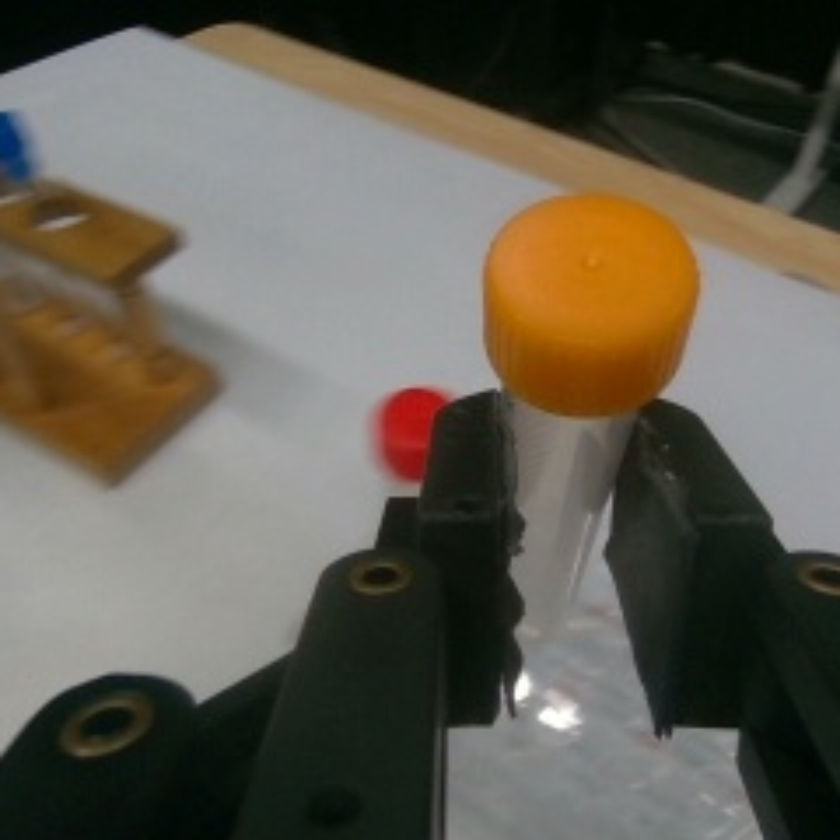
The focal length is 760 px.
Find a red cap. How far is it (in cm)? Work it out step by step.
Pixel: (407, 411)
Edge pixels: (391, 472), (419, 389)
Size in the image = √((419 - 391)² + (472 - 389)²) = 88 px
Actual size ≈ 2.0 cm
Distance = focal length × actual size / size in the image = 760 × 2.0 / 88 = 17.3 cm
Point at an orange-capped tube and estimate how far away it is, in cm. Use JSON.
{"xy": [593, 264], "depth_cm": 5.9}
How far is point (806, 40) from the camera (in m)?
1.920
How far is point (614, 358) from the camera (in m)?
0.058
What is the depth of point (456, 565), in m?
0.077
